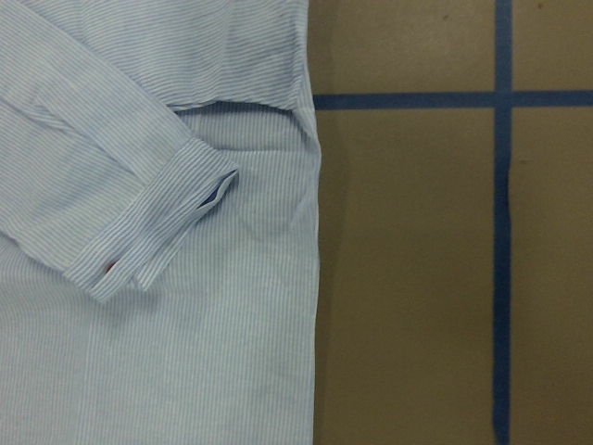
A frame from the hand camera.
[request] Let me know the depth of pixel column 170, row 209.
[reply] I'd say 266 mm.
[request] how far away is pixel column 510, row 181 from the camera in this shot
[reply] It's roughly 250 mm from the lens.
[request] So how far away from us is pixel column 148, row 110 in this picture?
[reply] About 278 mm.
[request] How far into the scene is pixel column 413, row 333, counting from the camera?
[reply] Approximately 255 mm.
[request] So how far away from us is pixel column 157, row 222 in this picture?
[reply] 265 mm, roughly.
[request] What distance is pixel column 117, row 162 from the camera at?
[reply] Estimated at 277 mm.
